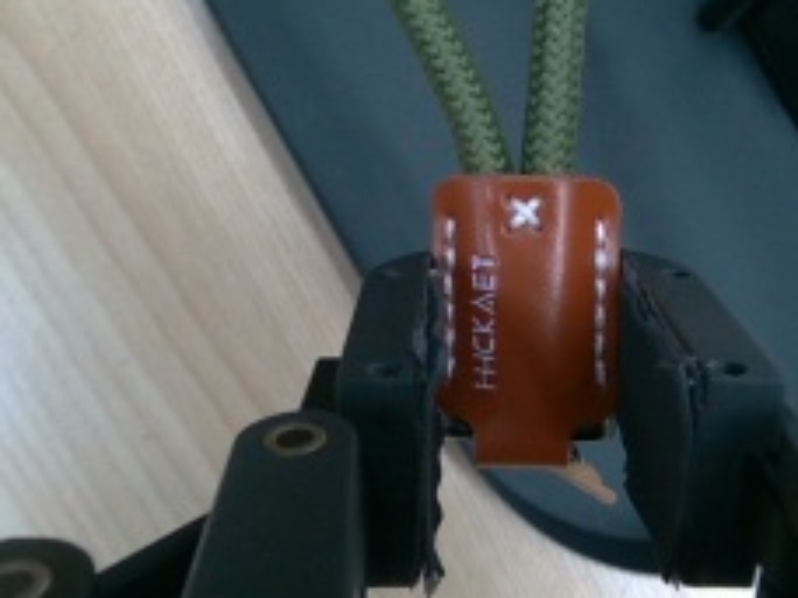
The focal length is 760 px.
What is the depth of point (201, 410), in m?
0.233
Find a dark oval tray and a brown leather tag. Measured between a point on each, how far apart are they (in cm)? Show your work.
Dark oval tray: at (733, 141), depth: about 25.1 cm
Brown leather tag: at (526, 250), depth: about 9.2 cm
Offset across the image: about 9.1 cm
Depth offset = 25.1 - 9.2 = 15.9 cm
Distance = sqrt(offset across the image^2 + depth offset^2) = sqrt(9.1^2 + 15.9^2) = 18.3 cm
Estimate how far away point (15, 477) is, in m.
0.227
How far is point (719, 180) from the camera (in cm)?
25.0
